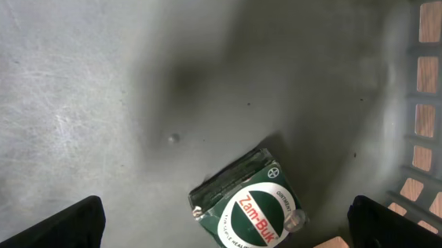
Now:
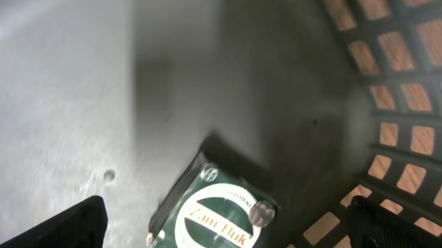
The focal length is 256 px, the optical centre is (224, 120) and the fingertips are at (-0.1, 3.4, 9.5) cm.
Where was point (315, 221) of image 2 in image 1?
[326, 240]
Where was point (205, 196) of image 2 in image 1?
[259, 189]
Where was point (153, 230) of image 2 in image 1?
[199, 204]
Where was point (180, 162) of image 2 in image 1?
[239, 149]
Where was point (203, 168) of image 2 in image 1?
[270, 165]
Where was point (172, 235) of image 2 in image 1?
[219, 214]
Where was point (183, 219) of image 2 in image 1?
[233, 203]
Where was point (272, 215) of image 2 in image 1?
[301, 224]
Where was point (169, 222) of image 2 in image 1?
[221, 202]
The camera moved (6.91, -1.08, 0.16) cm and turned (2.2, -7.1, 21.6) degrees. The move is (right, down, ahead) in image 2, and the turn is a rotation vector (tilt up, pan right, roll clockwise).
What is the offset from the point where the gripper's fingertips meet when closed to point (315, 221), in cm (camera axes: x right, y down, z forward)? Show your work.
Match in image 1: (326, 240)
Lens distortion: small
Corrected for the turn = (326, 240) rotated by (-2.2, 7.1, -21.6) degrees = (410, 204)
Disparity in x = 410 − 315 = 95 px
Pixels from centre = 410 − 224 = 186 px
Depth = (focal length × move right − pixels from centre × move ahead) ÷ disparity = (256 × 6.91 − 186 × 0.16) ÷ 95 = (1768.96 − 29.76) ÷ 95 = 1739.2 ÷ 95 = 18.3 cm
Right of the camera = (x − centre x) × depth ÷ focal length = (315 − 224) × 18.3 ÷ 256 = 6.5 cm
Down from the camera = (y − centre y) × depth ÷ focal length = (221 − 120) × 18.3 ÷ 256 = 7.2 cm
Offset = (right, down, depth) − fingertips = (6.5, 7.2, 18.3) − (-0.1, 3.4, 9.5) = (6.6, 3.8, 8.8) cm
If I closed now, would that point be between the fingertips? no
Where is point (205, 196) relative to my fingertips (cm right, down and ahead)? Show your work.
Match in image 1: (259, 189)
Lens distortion: small
Corrected for the turn = (259, 189) rotated by (-2.2, 7.1, -21.6) degrees = (318, 177)
Disparity in x = 318 − 205 = 113 px
Pixels from centre = 318 − 224 = 94 px
Depth = (focal length × move right − pixels from centre × move ahead) ÷ disparity = (256 × 6.91 − 94 × 0.16) ÷ 113 = (1768.96 − 15.04) ÷ 113 = 1753.92 ÷ 113 = 15.5 cm
Right of the camera = (x − centre x) × depth ÷ focal length = (205 − 224) × 15.5 ÷ 256 = -1.2 cm
Down from the camera = (y − centre y) × depth ÷ focal length = (196 − 120) × 15.5 ÷ 256 = 4.6 cm
Offset = (right, down, depth) − fingertips = (-1.2, 4.6, 15.5) − (-0.1, 3.4, 9.5) = (-1.1, 1.2, 6.0) cm
If I closed now, would that point be between the fingertips? no
